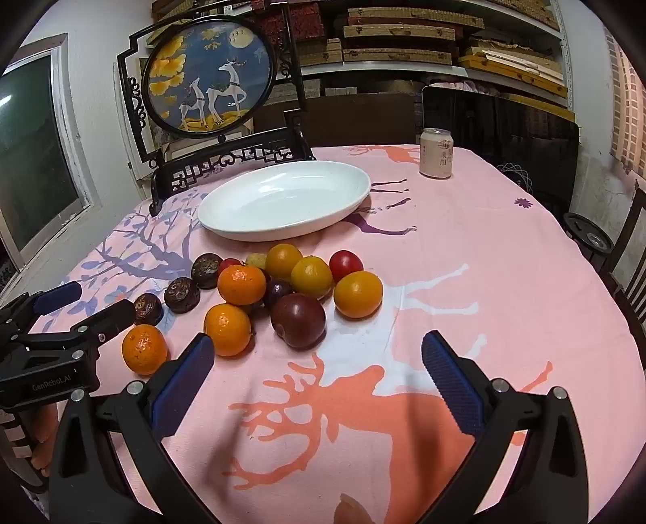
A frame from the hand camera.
farther-by the white plate at (282, 201) vs the dark plum at (298, 319):
8 inches
the drink can at (436, 154) distance from viewpoint:
15 inches
the dark plum at (298, 319)–the drink can at (436, 154) distance:
15 inches
the spot at (345, 115) observed depth:
41 inches
depth difference (the spot at (227, 214) farther than the spot at (350, 358)):
8 inches
the spot at (229, 313) range from camera:
7 inches
the spot at (442, 416) camera distance:
5 inches
